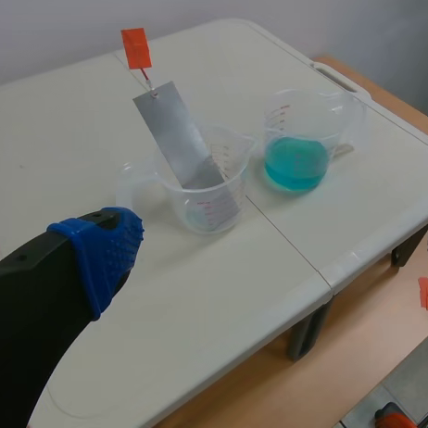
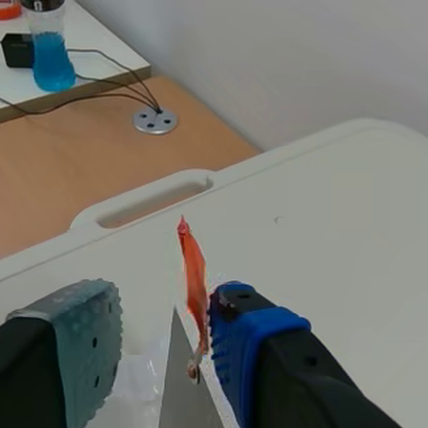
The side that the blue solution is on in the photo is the left.
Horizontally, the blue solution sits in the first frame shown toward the right.
